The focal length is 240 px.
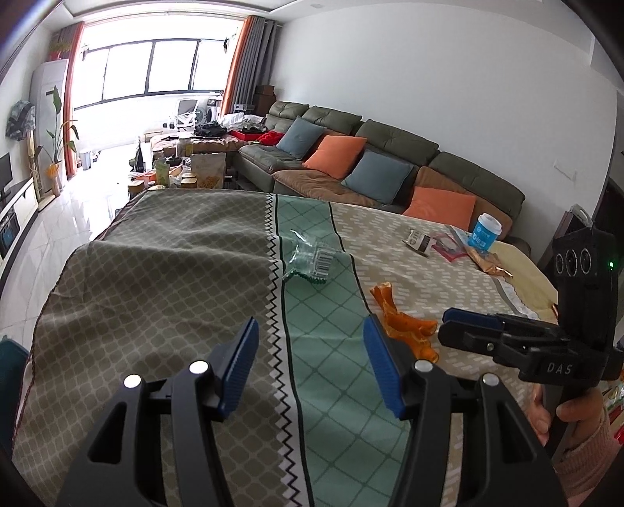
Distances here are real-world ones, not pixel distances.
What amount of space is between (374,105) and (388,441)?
7.653 ft

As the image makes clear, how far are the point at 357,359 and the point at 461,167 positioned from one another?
1.619 metres

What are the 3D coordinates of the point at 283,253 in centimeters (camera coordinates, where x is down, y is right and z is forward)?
(-0.6, -3.1, 25.4)

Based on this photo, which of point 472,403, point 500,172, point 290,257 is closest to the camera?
point 472,403

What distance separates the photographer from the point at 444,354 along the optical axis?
194mm

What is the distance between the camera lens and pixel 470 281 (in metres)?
0.316

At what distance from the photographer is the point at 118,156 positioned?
248.7 cm

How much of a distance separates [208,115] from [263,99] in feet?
4.668

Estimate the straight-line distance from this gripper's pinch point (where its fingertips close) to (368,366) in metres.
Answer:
0.075

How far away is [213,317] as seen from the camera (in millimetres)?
174

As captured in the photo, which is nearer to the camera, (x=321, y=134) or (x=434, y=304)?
(x=434, y=304)

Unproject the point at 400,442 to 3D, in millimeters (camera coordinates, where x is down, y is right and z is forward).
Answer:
(126, 60, 121)

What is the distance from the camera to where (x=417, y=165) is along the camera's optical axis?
1473 mm

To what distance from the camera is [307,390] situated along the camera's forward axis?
0.147 m

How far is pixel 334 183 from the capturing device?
1.589 metres

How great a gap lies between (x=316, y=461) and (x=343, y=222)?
30.4cm

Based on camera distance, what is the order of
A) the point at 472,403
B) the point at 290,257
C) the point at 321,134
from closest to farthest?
1. the point at 472,403
2. the point at 290,257
3. the point at 321,134

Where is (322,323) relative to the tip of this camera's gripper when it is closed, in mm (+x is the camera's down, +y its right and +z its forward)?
(20, 9, 71)

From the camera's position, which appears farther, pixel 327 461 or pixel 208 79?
pixel 208 79

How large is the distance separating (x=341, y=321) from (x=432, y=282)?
0.156 meters

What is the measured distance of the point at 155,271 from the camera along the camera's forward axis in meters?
0.181

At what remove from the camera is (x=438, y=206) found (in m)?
1.229

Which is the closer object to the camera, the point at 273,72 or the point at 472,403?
the point at 472,403

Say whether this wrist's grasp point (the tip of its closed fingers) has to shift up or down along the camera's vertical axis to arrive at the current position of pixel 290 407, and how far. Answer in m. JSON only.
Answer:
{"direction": "down", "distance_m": 0.057}

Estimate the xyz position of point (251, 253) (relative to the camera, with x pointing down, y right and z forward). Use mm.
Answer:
(-6, -63, 240)

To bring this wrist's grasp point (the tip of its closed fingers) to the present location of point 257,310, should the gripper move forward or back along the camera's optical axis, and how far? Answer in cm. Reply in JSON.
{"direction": "forward", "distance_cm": 6.5}

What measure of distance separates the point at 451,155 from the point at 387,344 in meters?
1.740
